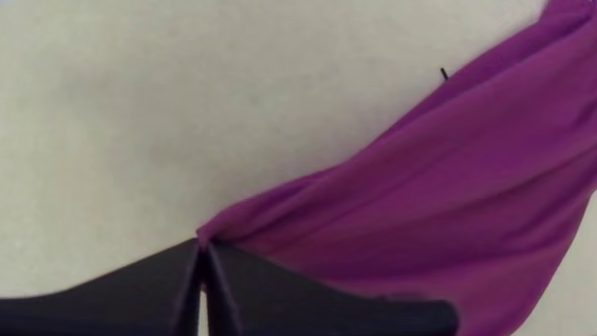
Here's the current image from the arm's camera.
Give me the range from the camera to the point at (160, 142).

roughly 17 centimetres

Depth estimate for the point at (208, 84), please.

roughly 18 centimetres

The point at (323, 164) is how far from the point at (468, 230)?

roughly 11 centimetres

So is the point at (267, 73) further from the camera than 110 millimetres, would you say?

yes

